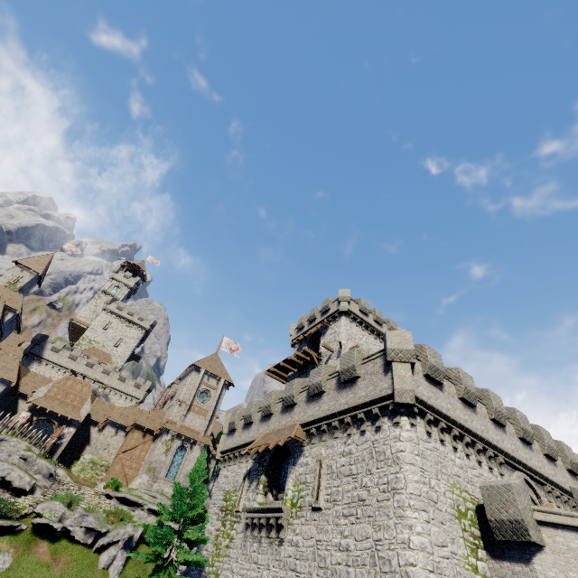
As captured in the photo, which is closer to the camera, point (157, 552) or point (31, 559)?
point (157, 552)

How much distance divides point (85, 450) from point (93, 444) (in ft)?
3.18

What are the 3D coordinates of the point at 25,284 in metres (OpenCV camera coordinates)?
(-41.96, -0.65, 46.06)

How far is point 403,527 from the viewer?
1077cm

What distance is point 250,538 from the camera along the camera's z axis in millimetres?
17359

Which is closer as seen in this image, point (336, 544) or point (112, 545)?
point (336, 544)

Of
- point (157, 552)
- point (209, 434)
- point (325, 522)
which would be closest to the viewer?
point (325, 522)

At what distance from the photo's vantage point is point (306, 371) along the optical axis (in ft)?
108

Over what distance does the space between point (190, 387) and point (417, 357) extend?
34.1m

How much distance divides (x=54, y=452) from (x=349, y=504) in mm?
37577

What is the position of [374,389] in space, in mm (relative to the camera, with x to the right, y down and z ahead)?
(4467, 5270, 15125)

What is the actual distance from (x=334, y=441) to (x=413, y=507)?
17.9ft

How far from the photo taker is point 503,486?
1193 centimetres

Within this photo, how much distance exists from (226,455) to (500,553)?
65.9 ft

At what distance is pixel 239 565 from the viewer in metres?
16.9

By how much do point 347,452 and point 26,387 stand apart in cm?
4350

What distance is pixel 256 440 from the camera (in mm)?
21391

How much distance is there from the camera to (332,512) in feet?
44.8

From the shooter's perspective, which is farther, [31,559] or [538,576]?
[31,559]

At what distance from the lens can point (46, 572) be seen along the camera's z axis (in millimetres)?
19516

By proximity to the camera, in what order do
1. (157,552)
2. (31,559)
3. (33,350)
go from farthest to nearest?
(33,350) > (31,559) > (157,552)

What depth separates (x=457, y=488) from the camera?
504 inches

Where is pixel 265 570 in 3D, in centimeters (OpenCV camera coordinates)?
(-125, 1472, 1512)
